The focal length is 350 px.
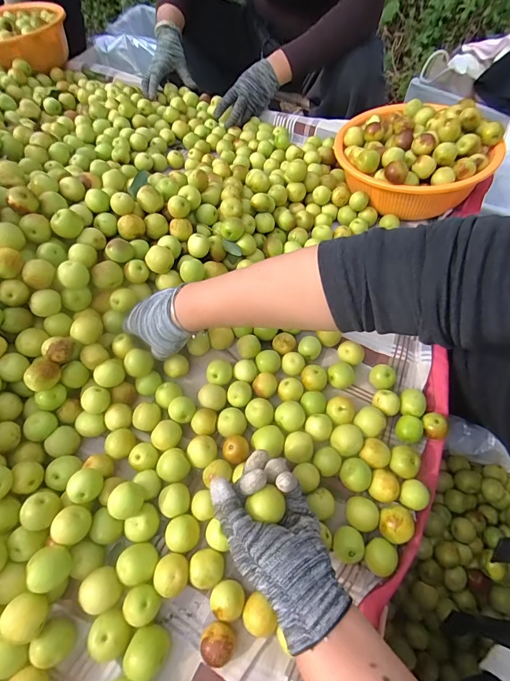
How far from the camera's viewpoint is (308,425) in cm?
40.4

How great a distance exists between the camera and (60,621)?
333 millimetres

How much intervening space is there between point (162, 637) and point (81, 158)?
664 mm

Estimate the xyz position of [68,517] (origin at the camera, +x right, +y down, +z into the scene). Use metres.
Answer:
(-0.170, 0.160, 0.337)

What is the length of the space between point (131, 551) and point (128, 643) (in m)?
0.067

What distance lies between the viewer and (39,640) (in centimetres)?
31.6

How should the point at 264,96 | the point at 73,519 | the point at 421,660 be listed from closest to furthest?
1. the point at 73,519
2. the point at 421,660
3. the point at 264,96

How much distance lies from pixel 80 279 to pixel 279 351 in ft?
0.853

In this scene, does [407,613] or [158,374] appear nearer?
[158,374]

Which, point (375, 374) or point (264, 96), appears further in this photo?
point (264, 96)

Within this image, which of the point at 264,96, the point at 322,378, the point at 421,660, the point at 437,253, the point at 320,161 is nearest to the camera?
the point at 437,253

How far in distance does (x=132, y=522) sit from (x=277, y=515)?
0.499ft

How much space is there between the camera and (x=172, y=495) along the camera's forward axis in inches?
14.68

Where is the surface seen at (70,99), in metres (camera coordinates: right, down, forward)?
(-0.390, -0.517, 0.737)

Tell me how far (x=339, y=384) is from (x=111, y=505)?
10.84 inches

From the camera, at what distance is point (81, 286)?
1.414 feet

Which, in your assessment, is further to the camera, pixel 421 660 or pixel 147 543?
pixel 421 660

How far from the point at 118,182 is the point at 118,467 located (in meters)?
0.386

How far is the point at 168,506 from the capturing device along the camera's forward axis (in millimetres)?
368

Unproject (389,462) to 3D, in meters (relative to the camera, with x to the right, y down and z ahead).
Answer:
(0.148, 0.130, 0.383)

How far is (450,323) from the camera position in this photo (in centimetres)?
23.0

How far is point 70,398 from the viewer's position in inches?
16.84

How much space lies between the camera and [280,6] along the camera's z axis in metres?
0.808
